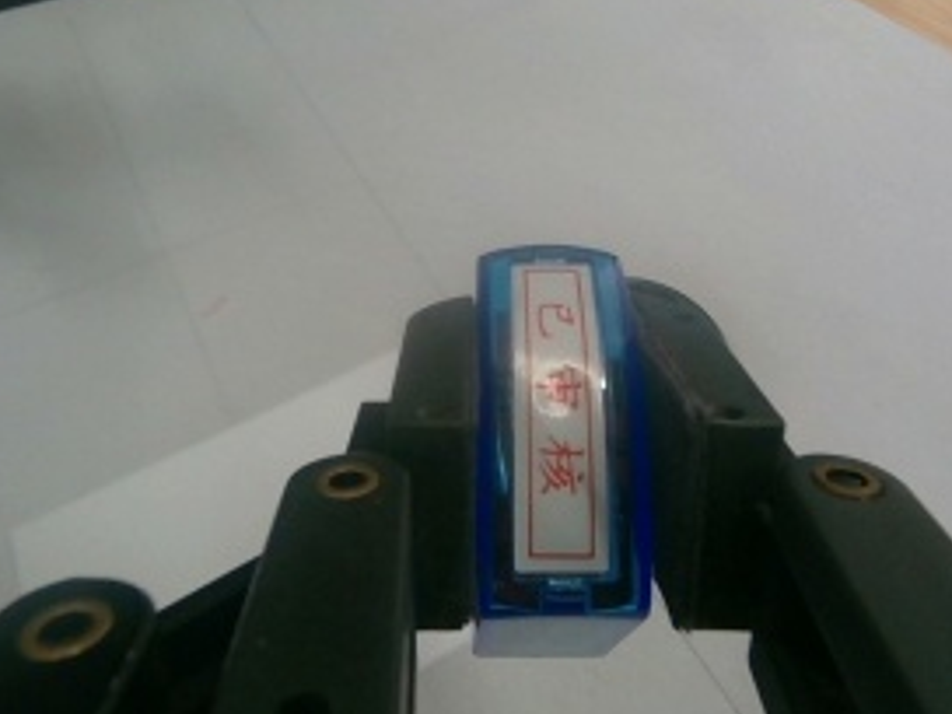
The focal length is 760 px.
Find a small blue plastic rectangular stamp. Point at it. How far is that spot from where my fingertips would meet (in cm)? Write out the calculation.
Where the fingertips would meet: at (541, 361), depth ~ 11.2 cm
Small blue plastic rectangular stamp: at (561, 418), depth ~ 8.8 cm
Ahead = object depth - fingertip depth = 8.8 - 11.2 = -2.4 cm
Right of the fingertips ~ 0.0 cm
Down from the fingertips ~ 0.5 cm
Total distance = sqrt(ahead**2 + right**2 + down**2) = sqrt((-2.4)**2 + 0.0**2 + 0.5**2) = 2.5 cm
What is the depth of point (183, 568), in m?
0.239
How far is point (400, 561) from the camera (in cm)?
6.1
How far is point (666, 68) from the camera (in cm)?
39.2
